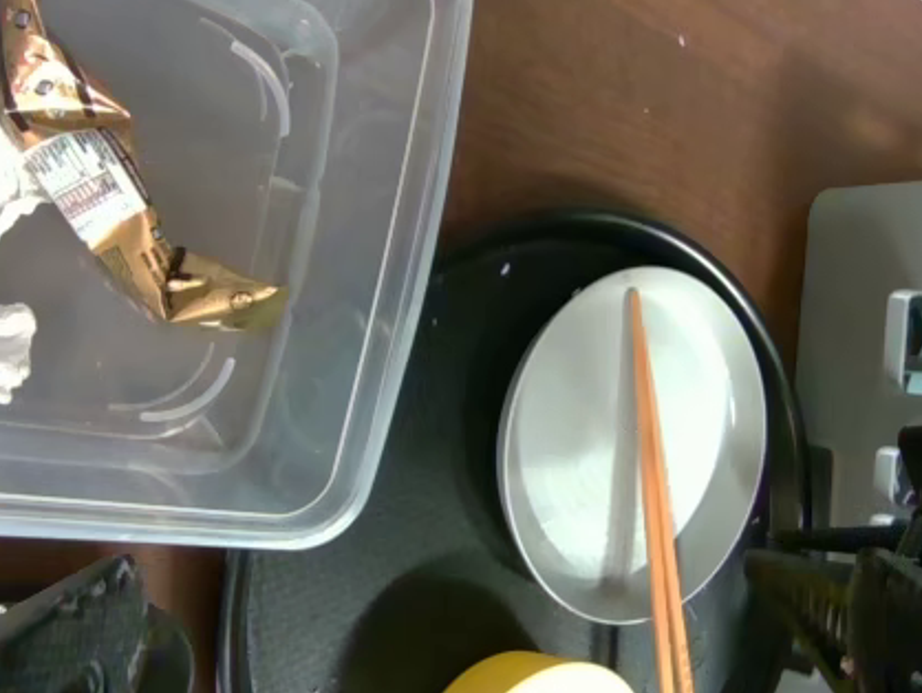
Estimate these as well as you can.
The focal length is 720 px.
end-effector offset to the wooden chopstick at (669, 623)	Right by 3.5 inches, then down by 9.1 inches, then forward by 8.0 inches.
the gold wrapper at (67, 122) z-depth	8.5 inches.
lateral correction for the gold wrapper	Left.
Fingers up or down in cam image for the gold wrapper	Up.
